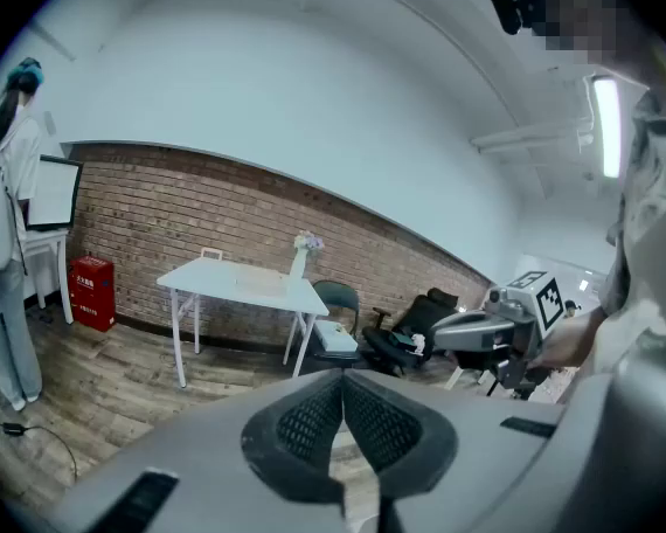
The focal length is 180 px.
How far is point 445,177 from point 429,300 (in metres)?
1.31

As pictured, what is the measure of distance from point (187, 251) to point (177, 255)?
0.09m

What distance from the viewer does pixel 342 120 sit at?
1.12 meters

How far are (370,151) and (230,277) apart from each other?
1324 mm

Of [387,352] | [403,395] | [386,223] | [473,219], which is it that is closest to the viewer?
[403,395]

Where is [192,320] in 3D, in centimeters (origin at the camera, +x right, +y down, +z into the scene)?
(-118.7, 43.3, 122.8)

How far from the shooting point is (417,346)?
140.1 cm

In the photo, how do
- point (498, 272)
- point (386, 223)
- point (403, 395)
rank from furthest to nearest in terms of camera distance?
point (498, 272), point (386, 223), point (403, 395)

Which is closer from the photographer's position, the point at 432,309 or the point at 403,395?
the point at 403,395

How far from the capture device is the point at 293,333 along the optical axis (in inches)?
55.69

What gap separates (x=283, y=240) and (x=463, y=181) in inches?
77.17

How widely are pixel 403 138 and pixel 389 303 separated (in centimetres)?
156.8

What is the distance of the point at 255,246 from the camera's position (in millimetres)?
1265

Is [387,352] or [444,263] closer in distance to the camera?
[387,352]

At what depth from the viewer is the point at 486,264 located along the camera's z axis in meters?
2.03

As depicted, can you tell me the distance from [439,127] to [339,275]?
5.904ft

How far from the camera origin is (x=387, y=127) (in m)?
1.23

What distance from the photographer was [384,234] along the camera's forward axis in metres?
1.58

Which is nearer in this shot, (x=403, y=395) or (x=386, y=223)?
(x=403, y=395)

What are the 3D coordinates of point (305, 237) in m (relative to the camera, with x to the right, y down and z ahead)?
(-0.196, -0.205, 1.253)

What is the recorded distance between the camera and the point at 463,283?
2.13m

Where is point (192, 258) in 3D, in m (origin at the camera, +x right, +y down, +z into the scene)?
(-1.046, -0.072, 1.133)

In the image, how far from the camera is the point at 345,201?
140.5cm
